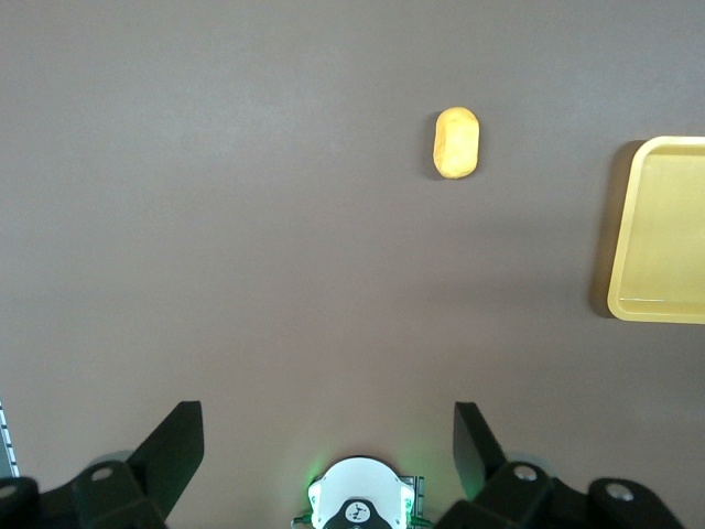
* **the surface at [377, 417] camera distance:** 71.9 cm
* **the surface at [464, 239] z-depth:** 63.7 cm
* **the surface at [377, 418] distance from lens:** 72.0 cm
